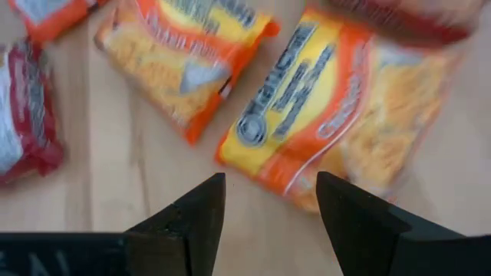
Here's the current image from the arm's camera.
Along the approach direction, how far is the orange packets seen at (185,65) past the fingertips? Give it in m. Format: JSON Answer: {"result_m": 0.093}
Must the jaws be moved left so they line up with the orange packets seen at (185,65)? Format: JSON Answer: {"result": true}
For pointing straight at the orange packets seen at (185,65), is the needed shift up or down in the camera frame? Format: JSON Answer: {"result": "up"}
